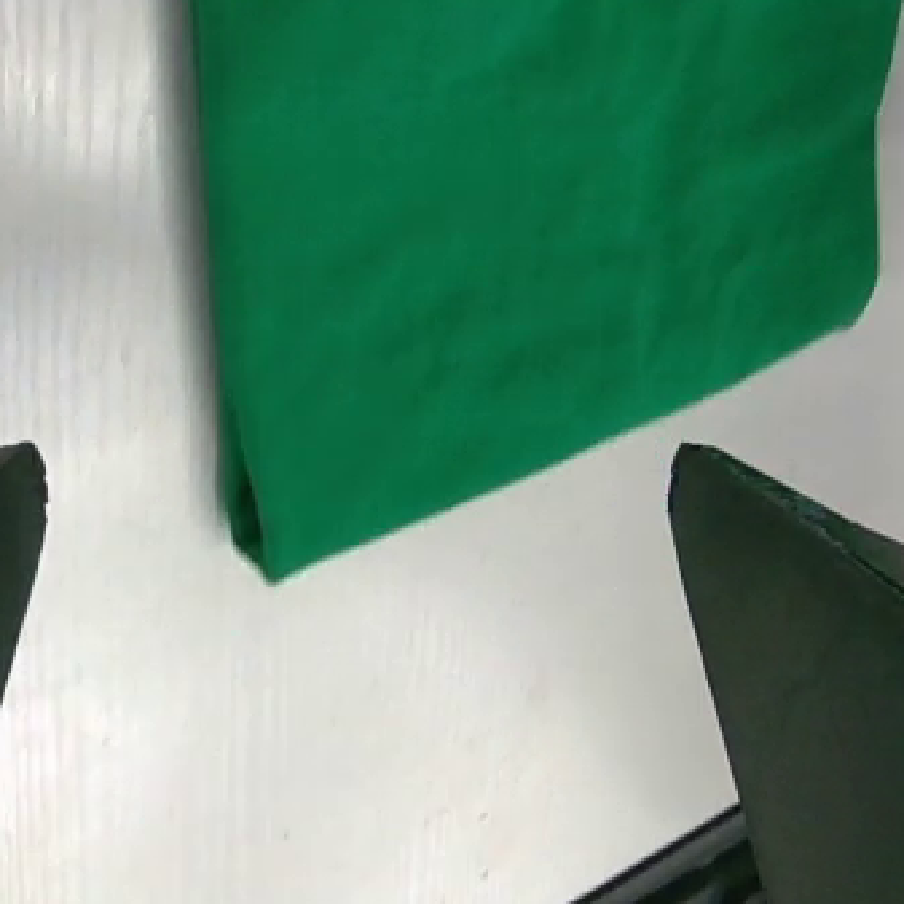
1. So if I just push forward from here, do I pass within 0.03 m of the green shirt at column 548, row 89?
no
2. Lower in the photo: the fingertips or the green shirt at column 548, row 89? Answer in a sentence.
The fingertips are lower in the photo.
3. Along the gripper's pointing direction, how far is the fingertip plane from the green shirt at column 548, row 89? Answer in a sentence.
The approach-axis offset between the TCP and the green shirt at column 548, row 89 is 0.122 m.
